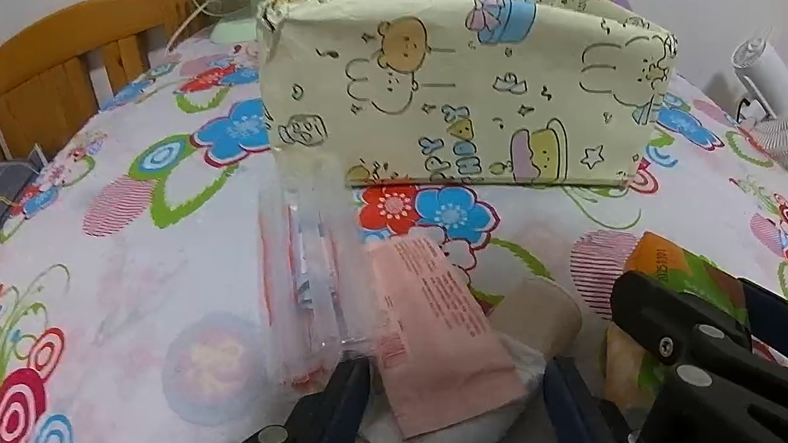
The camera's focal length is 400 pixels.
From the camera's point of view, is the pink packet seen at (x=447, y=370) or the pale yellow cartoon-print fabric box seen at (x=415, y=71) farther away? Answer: The pale yellow cartoon-print fabric box
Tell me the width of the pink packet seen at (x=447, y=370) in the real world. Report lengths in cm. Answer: 3.4cm
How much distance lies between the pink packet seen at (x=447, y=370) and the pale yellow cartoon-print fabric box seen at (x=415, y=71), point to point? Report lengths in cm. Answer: 11.4cm
